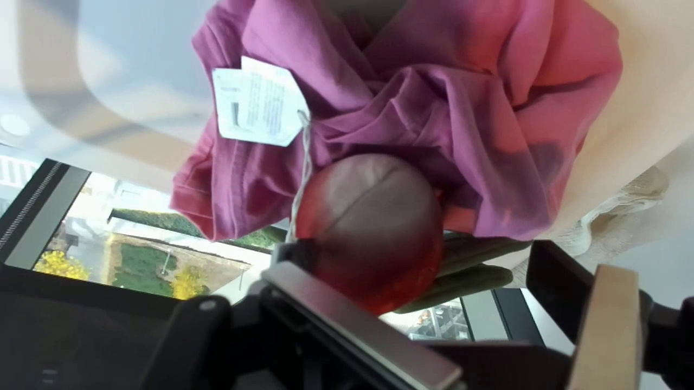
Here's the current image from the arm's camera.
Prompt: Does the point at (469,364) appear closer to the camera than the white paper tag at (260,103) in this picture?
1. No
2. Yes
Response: 2. Yes

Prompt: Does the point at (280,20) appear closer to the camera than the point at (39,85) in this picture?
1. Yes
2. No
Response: 1. Yes

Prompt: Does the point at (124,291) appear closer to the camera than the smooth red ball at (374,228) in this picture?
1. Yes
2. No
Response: 2. No

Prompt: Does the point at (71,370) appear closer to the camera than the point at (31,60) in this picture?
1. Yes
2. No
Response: 2. No

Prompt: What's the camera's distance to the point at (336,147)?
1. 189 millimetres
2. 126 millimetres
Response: 1. 189 millimetres

